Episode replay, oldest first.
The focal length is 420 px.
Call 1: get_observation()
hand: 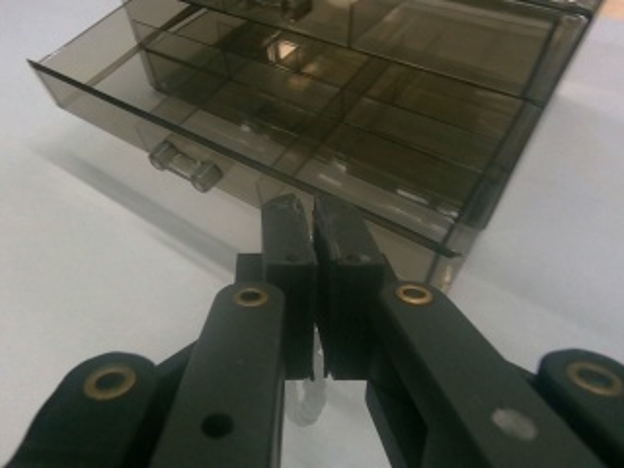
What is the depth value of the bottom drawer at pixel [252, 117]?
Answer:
25.4 centimeters.
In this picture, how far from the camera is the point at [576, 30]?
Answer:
13.7 centimeters.
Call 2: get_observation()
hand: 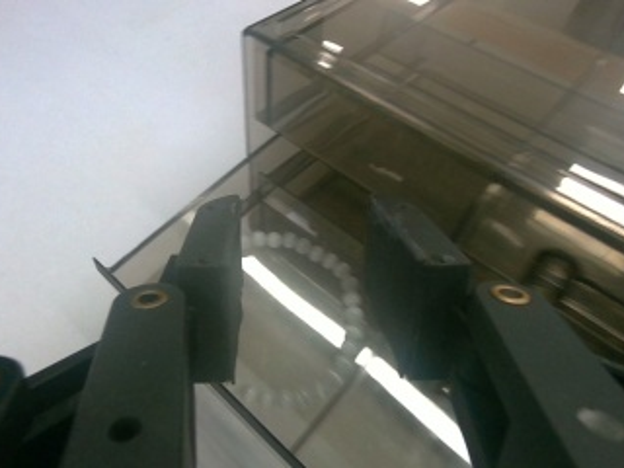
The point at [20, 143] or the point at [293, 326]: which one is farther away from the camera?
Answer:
The point at [20, 143].
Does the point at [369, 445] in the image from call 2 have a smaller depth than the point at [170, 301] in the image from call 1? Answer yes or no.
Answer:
Yes.
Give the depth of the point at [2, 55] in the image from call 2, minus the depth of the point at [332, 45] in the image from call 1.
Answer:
8.5 centimeters.
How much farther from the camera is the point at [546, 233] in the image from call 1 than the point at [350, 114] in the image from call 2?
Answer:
9.4 centimeters.
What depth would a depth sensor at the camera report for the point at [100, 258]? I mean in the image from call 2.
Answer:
19.0 centimeters.
